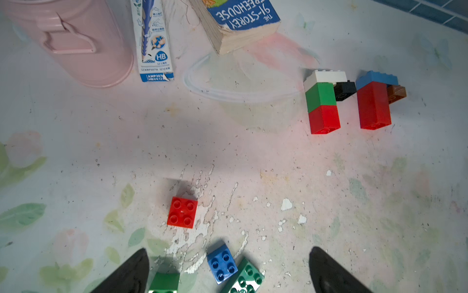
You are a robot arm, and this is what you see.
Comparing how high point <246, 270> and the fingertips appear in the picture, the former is lower.
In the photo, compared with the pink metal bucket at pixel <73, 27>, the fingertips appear lower.
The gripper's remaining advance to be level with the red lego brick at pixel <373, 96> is 258 mm.
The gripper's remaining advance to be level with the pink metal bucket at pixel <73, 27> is 131 mm.
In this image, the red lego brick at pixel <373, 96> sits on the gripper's right.
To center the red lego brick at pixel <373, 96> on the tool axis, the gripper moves 270 mm right and 44 mm up.
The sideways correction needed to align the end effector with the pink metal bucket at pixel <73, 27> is 148 mm left.
